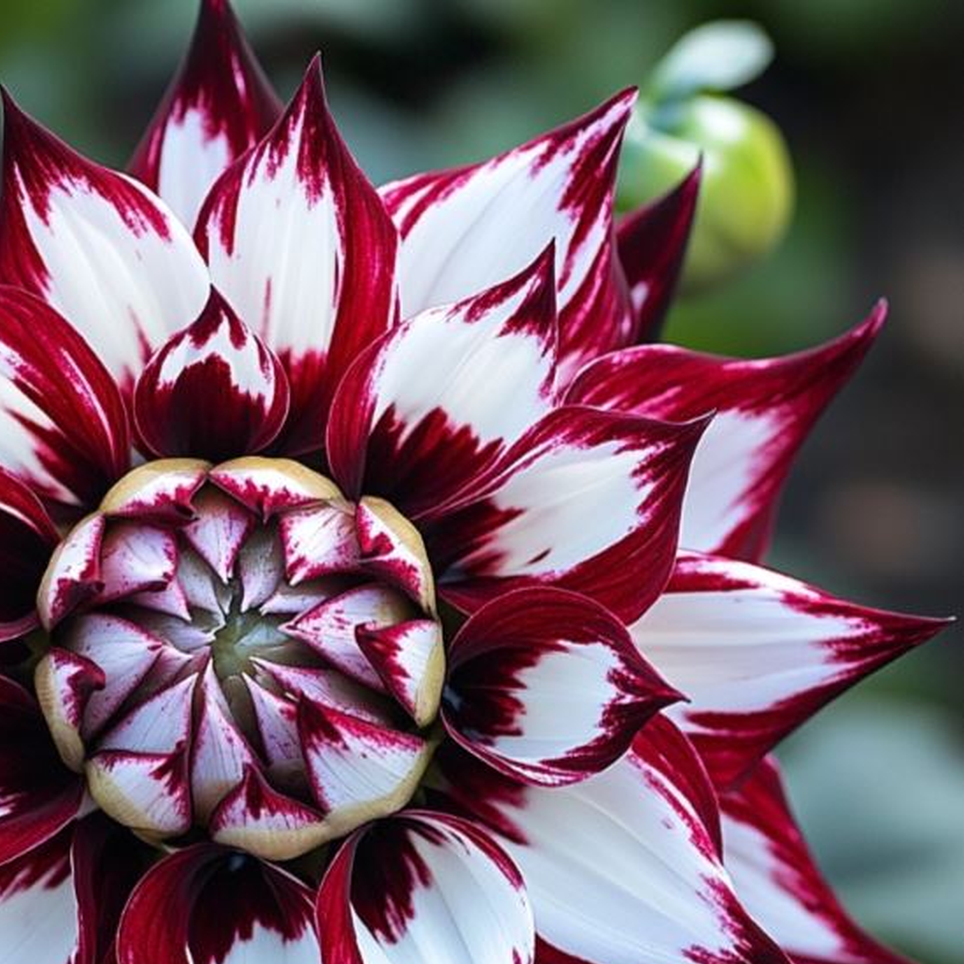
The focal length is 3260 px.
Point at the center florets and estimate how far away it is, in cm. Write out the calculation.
Location: (241, 654)
Edge pixels: (51, 562), (431, 748)
Size in the image = √((431 − 51)² + (748 − 562)²) = 423 px
Physical size ≈ 3.3 cm
Depth = focal length × physical size / size in the image = 3260 × 3.3 / 423 = 25.4 cm
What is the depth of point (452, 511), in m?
0.26
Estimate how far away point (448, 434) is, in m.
0.26
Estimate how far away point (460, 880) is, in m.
0.26
